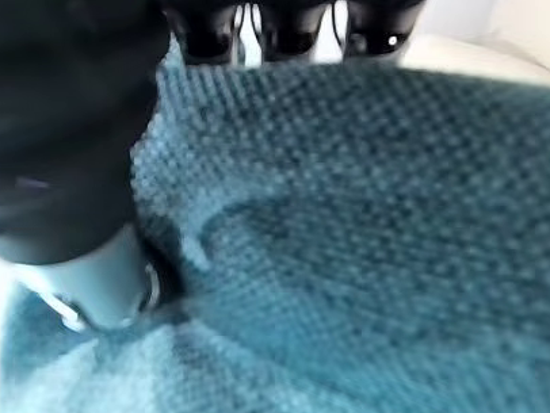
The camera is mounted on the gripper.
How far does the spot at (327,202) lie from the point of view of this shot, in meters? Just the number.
0.084
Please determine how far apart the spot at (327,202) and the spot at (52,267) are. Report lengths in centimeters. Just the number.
5.4
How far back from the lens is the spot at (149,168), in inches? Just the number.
3.8
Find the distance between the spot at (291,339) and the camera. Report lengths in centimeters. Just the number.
8.9
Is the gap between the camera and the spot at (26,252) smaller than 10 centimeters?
Yes
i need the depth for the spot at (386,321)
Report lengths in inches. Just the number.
3.2
